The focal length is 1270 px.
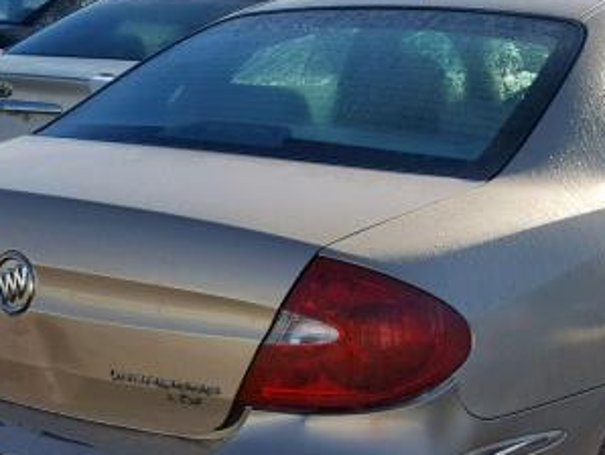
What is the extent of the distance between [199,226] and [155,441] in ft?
1.34

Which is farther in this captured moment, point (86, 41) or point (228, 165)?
point (86, 41)

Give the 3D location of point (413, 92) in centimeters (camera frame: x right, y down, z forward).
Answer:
(26, -32, 304)

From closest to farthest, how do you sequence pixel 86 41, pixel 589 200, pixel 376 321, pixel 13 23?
1. pixel 376 321
2. pixel 589 200
3. pixel 86 41
4. pixel 13 23

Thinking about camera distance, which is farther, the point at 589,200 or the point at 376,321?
the point at 589,200

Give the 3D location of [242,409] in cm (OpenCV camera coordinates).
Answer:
(-11, 33, 229)

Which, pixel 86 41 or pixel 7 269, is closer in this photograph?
pixel 7 269

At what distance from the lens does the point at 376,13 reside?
3446 mm

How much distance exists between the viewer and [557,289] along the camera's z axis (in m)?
2.46

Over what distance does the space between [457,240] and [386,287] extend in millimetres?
203

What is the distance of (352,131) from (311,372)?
874mm

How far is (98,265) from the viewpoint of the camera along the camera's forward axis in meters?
2.41

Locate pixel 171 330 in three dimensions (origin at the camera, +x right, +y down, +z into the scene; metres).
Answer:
(-0.24, 0.19, 2.33)

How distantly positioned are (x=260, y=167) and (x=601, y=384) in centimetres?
86

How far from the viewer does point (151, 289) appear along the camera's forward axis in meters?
2.35

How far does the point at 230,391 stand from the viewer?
229cm

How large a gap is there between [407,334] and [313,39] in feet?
4.52

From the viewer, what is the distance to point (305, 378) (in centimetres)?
224

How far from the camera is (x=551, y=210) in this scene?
2577mm

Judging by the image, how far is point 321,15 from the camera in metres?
3.55

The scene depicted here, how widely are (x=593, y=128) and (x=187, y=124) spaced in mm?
974

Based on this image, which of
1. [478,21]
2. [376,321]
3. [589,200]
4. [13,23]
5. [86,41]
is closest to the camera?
[376,321]

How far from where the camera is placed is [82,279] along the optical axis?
242 cm
